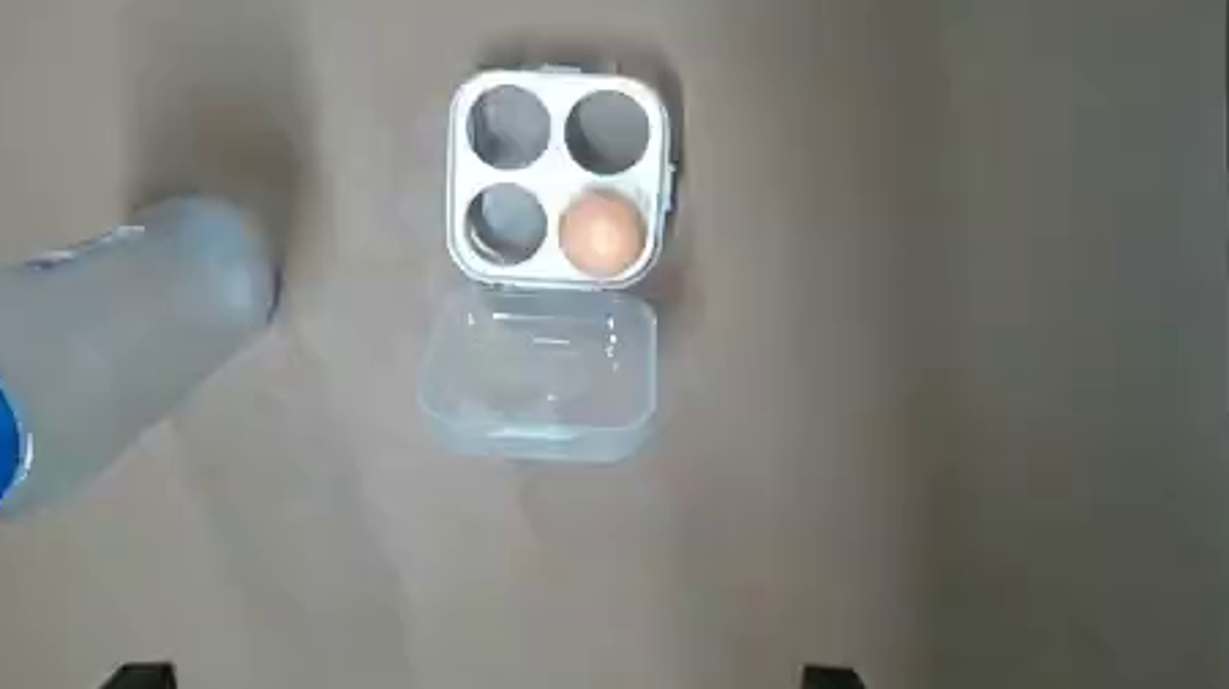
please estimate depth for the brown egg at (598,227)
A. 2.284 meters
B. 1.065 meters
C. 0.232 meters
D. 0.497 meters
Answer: D
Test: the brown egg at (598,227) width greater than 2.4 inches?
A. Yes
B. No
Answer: B
